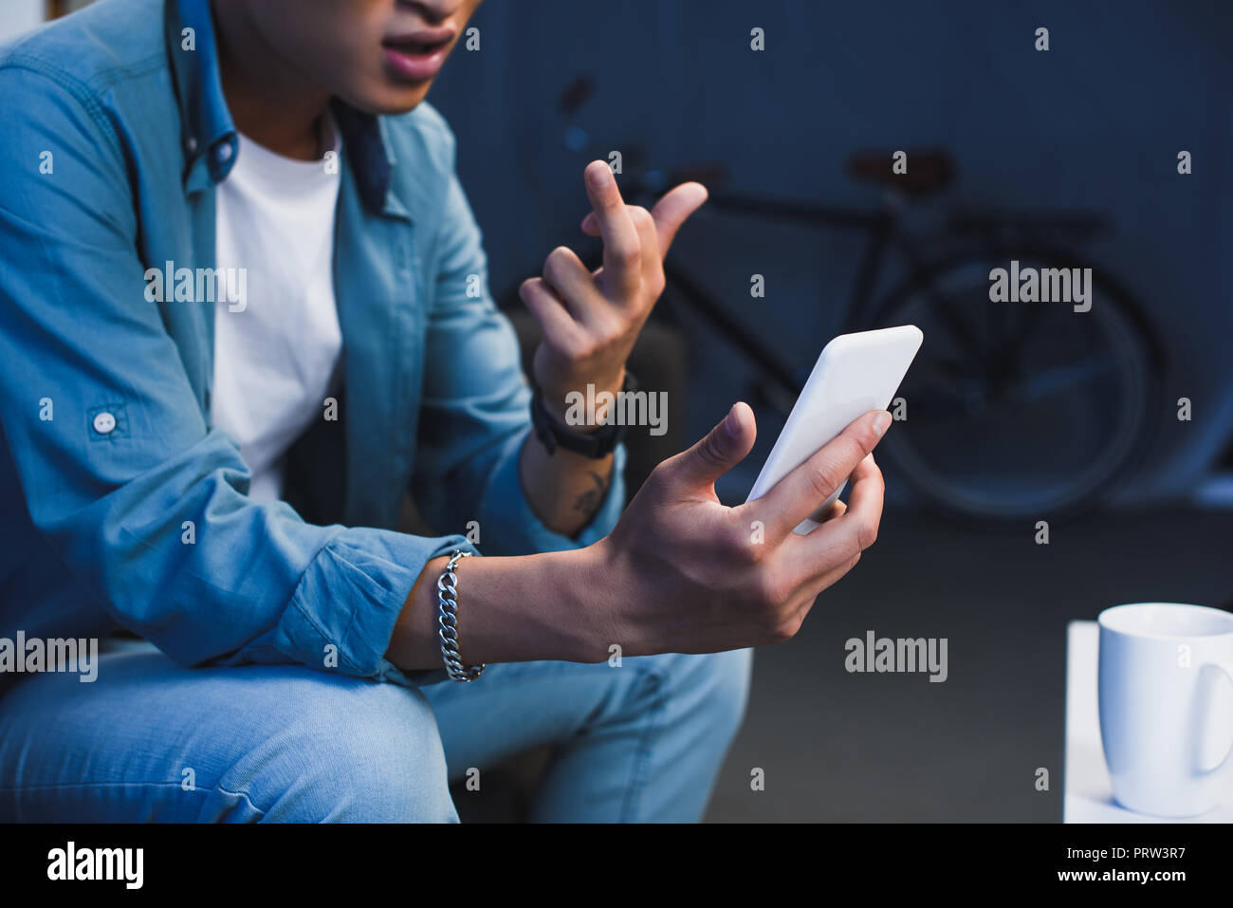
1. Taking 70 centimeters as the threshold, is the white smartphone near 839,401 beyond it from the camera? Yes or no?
yes
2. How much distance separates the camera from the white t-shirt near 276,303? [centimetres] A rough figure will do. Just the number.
132
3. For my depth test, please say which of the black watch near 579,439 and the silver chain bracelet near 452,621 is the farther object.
black watch
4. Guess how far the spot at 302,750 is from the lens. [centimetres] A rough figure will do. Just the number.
108
